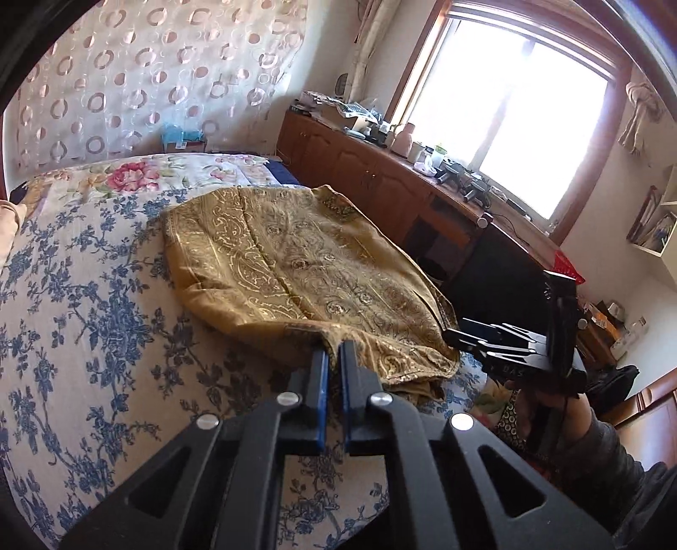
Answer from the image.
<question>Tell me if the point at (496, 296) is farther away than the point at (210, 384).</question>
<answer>Yes.</answer>
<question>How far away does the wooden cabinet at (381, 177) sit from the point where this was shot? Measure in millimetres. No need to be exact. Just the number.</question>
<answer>1420</answer>
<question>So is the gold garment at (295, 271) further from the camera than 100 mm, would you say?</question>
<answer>Yes.</answer>
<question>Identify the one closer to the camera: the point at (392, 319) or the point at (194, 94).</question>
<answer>point at (392, 319)</answer>
